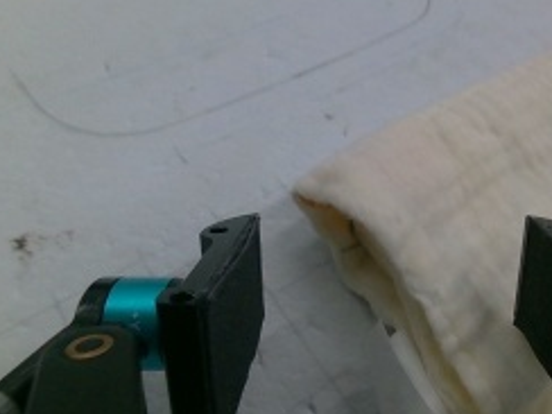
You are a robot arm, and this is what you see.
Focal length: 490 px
Of the two, point column 455, row 367 and point column 12, row 19, the one nearest the camera is point column 455, row 367.
The actual distance between point column 455, row 367 and point column 207, row 164 is close to 8 cm.
In the real scene, point column 182, row 304 and point column 444, row 46 are separated by 14 cm, point to point.
